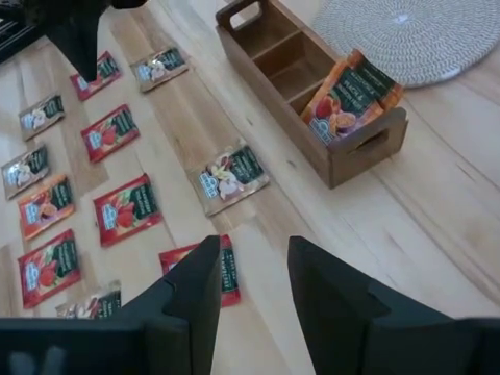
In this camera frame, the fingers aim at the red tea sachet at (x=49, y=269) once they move down.
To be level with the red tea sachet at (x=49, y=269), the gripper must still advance 23 centimeters.
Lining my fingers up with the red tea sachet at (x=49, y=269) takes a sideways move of 21 centimeters left.
